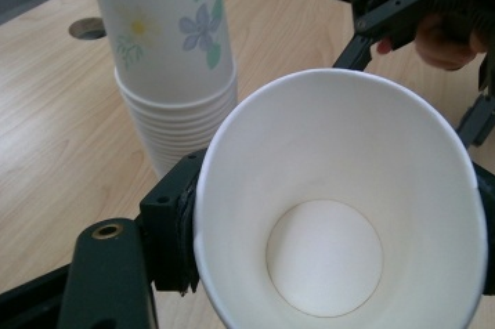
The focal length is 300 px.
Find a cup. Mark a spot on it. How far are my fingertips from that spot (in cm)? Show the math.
Where the fingertips would meet: pixel (317, 180), depth ≈ 11.2 cm
Cup: pixel (329, 226), depth ≈ 12.1 cm
Forward = object depth - fingertip depth = 12.1 - 11.2 = 0.9 cm
Right of the fingertips ≈ 0.6 cm
Down from the fingertips ≈ 1.9 cm
Total distance = √(forward² + right² + down²) = √(0.9² + 0.6² + 1.9²) = 2.2 cm
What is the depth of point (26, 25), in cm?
35.7
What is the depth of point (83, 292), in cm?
4.8
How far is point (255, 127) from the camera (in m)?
0.086
